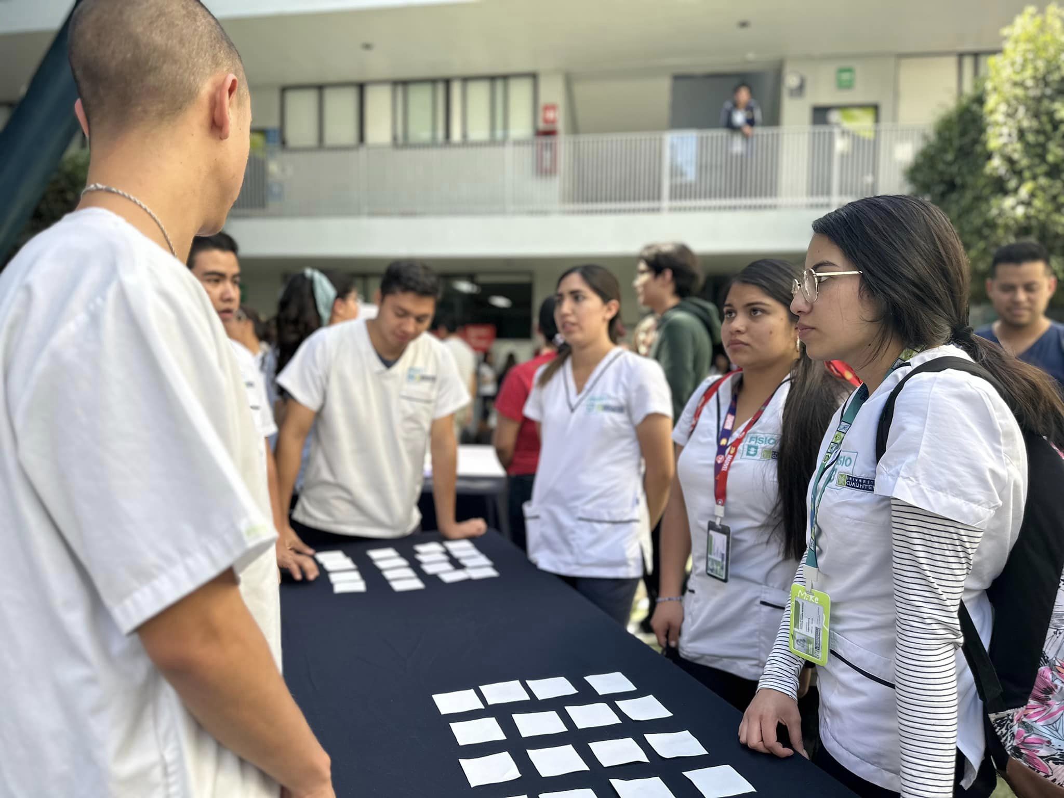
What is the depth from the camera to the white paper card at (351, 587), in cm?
229.9
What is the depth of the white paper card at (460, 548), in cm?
280.9
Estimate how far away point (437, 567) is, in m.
2.506
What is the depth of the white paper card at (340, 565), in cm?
253.7
